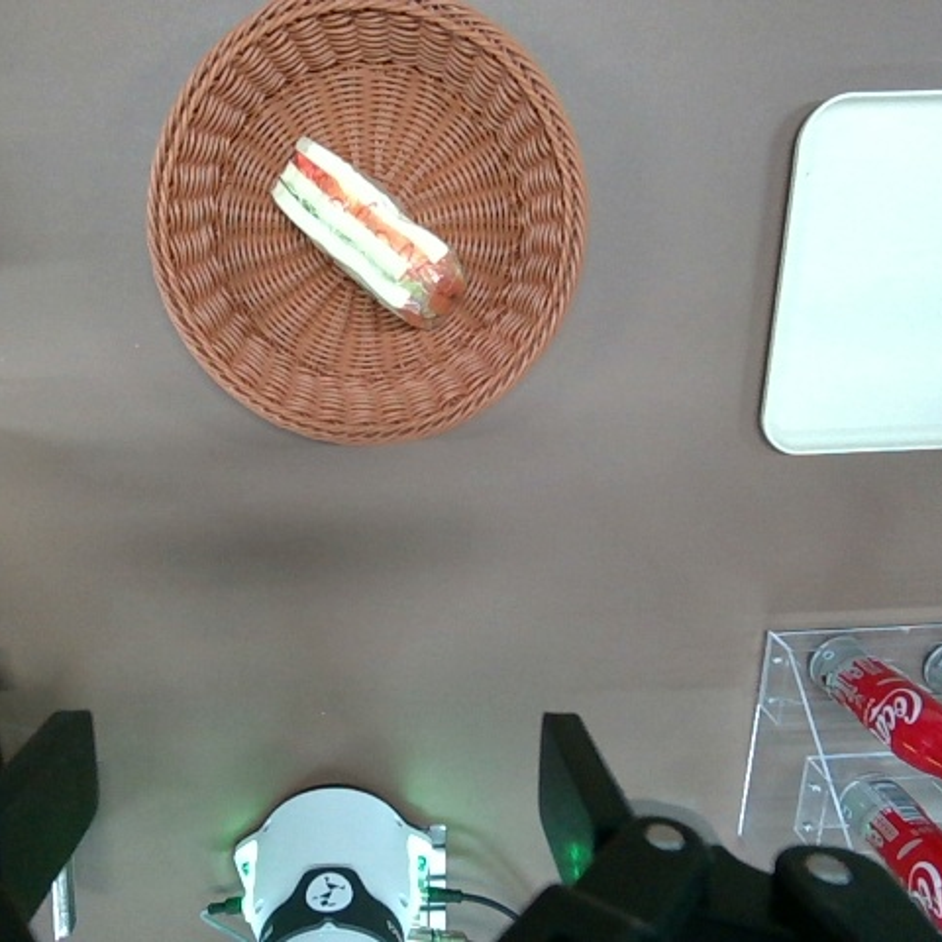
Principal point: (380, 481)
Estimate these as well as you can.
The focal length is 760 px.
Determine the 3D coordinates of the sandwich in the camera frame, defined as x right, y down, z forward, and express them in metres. (-0.010, -0.153, 0.465)
